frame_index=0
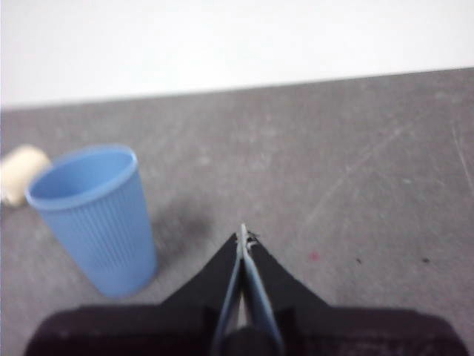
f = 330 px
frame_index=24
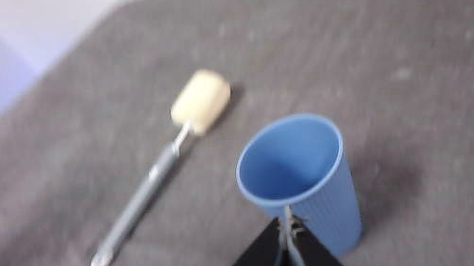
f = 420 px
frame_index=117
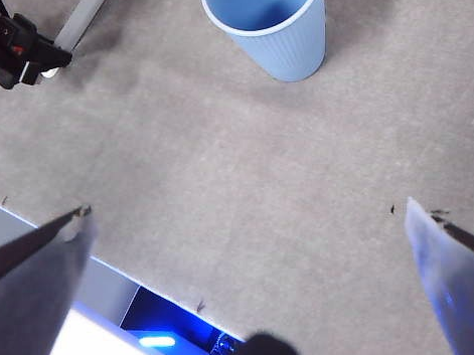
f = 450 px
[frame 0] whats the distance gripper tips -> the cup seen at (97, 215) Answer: Roughly 143 millimeters.
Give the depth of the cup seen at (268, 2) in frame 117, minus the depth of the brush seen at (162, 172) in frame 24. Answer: -139 millimeters.
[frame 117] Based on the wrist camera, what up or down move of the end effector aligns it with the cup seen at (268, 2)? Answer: Up 36 millimeters.
